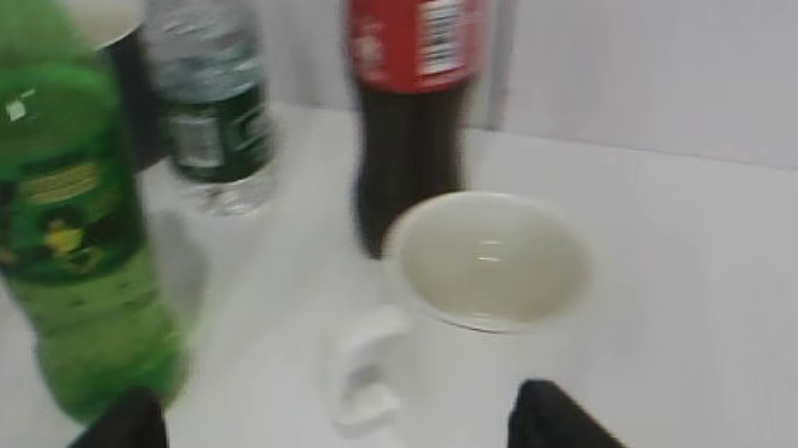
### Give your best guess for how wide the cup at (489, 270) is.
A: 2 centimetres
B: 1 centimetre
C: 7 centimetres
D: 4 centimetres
C

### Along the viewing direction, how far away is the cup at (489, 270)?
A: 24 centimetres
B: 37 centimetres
B

